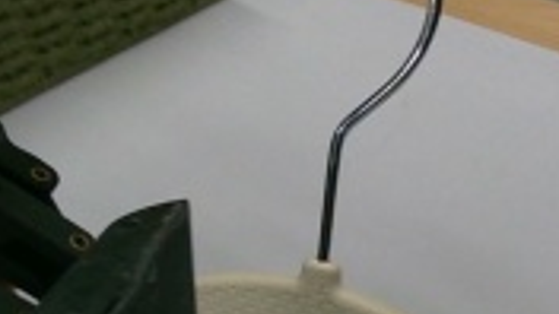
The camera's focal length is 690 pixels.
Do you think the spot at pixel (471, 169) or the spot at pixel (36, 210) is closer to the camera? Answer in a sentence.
Between the spot at pixel (471, 169) and the spot at pixel (36, 210), the one closer to the camera is the spot at pixel (36, 210).
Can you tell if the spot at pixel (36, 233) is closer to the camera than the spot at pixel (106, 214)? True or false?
True.
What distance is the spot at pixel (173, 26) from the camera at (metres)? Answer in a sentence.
The distance between the lens and the spot at pixel (173, 26) is 0.466 m.
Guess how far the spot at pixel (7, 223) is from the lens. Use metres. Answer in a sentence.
The photo places the spot at pixel (7, 223) at a depth of 0.170 m.
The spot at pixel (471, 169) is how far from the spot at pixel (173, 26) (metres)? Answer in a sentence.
Going straight from the spot at pixel (173, 26) to the spot at pixel (471, 169) covers 0.231 m.
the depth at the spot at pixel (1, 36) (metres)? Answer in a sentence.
Relative to the camera, the spot at pixel (1, 36) sits at a depth of 0.387 m.
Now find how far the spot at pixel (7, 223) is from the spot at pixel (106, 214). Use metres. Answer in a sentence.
A straight line from the spot at pixel (106, 214) to the spot at pixel (7, 223) would be 0.162 m long.
